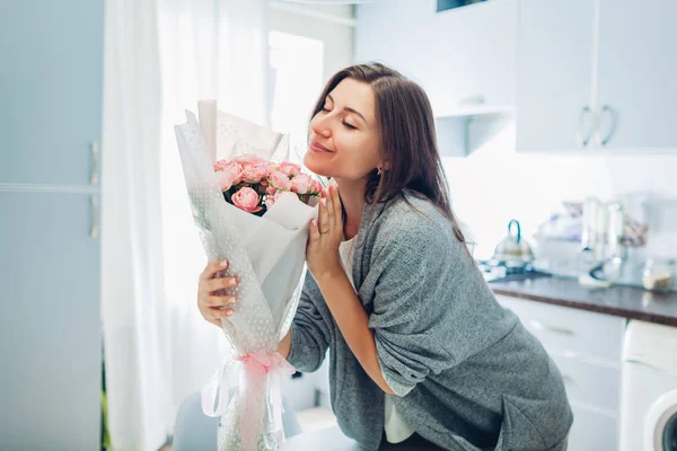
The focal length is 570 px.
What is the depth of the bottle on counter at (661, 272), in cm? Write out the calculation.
Edges: (642, 275), (676, 275)
True size ≈ 15.6 cm
Size in the image = 676 - 642 = 34 px
Depth = focal length * true size / size in the image = 570 * 15.6 / 34 = 261.5 cm
